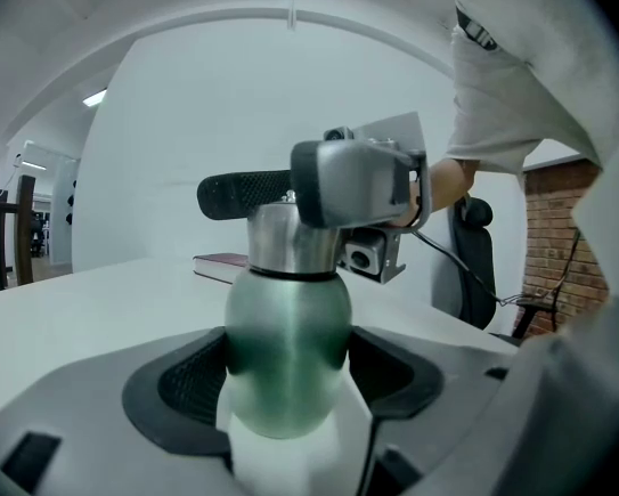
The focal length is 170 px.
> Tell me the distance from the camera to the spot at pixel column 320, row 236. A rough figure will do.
92mm
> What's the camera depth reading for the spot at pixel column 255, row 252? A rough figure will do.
95mm
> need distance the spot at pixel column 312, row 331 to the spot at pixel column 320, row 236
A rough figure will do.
49mm
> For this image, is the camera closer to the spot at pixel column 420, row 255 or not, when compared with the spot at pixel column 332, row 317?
No
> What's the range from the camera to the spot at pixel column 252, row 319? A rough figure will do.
82mm
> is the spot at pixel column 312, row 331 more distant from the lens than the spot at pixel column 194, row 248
No
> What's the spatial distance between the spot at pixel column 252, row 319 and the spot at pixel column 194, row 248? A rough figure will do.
598mm
